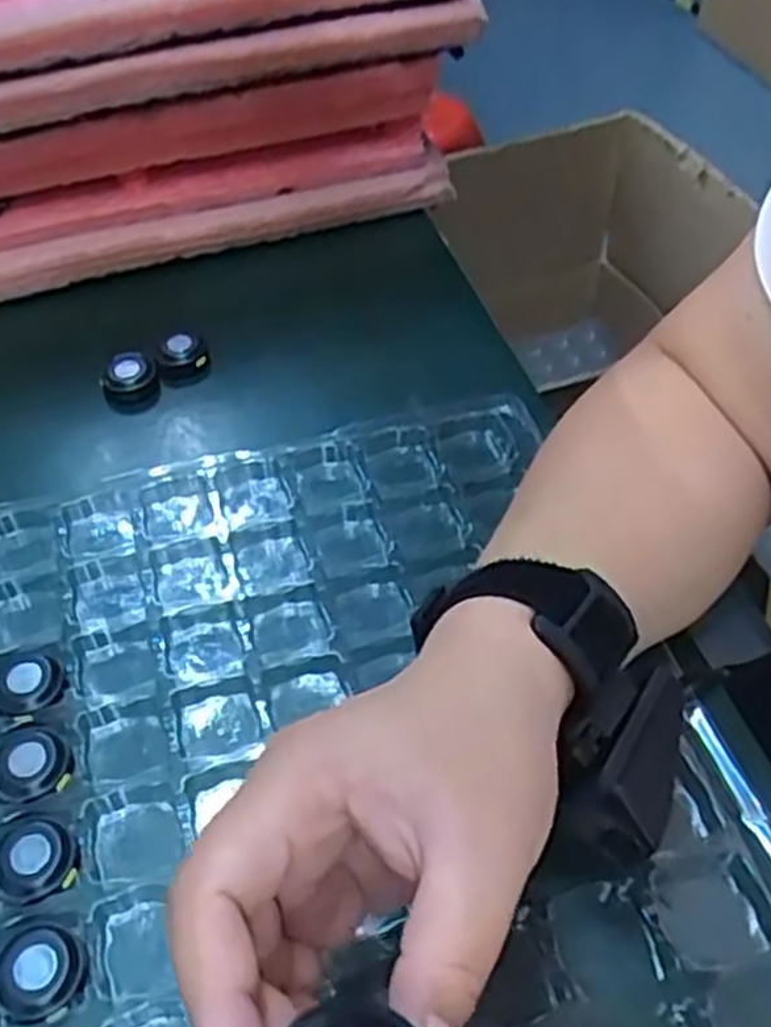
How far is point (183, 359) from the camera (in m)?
0.480
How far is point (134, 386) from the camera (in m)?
0.472
